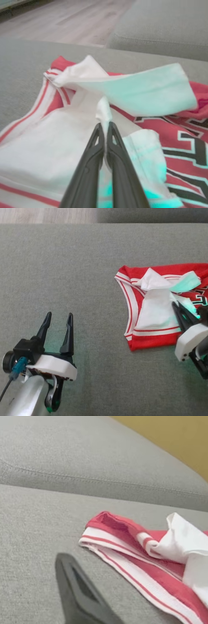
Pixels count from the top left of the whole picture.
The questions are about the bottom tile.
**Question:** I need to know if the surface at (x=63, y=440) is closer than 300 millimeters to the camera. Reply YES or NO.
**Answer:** NO.

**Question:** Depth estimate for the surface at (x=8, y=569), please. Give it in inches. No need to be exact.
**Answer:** 8 inches.

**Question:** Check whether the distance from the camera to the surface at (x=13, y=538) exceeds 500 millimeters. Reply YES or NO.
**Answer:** NO.

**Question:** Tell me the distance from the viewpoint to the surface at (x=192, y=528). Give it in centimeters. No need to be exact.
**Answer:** 29 centimeters.

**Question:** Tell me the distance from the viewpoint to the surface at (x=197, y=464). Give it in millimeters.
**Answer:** 948 millimeters.

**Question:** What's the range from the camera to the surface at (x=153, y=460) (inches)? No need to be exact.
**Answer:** 30 inches.

